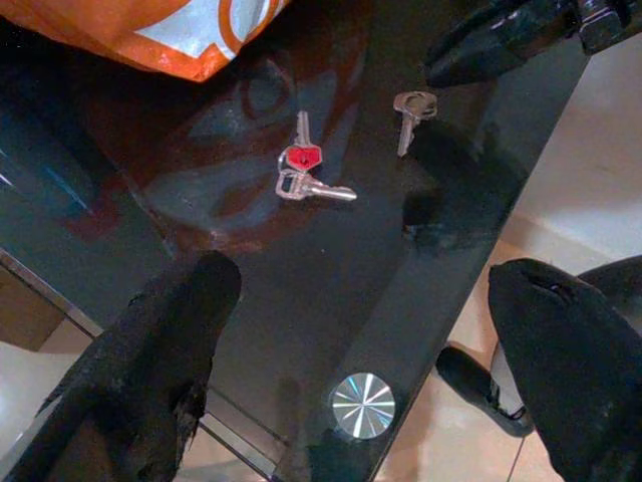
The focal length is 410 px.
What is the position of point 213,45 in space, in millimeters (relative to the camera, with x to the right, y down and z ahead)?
(-77, -132, 272)

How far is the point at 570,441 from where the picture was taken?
0.067m

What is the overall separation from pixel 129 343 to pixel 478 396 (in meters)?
0.745

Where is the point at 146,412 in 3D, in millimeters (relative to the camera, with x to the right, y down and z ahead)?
(-28, 27, 62)

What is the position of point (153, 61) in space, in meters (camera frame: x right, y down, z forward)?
(-0.110, -0.114, 0.255)

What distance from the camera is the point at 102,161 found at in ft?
0.819

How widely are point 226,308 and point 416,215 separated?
6.39 inches

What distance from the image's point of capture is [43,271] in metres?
0.219

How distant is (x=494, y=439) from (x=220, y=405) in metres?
0.648

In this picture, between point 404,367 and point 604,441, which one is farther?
point 404,367

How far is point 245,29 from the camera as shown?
281 mm

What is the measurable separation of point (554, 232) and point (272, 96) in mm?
756

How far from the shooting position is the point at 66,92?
0.271 meters

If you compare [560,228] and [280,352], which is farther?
[560,228]

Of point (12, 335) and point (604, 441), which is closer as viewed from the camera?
point (604, 441)

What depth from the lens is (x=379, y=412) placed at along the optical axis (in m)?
0.190

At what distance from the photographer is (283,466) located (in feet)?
0.596

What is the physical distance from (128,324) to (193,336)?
1.3 centimetres

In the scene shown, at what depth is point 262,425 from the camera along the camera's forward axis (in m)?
0.189

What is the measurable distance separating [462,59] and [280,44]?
0.139 m

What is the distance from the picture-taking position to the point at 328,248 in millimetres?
224

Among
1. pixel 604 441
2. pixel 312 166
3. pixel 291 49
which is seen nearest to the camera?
pixel 604 441

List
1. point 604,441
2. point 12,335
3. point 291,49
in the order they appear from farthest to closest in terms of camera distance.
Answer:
point 12,335 → point 291,49 → point 604,441
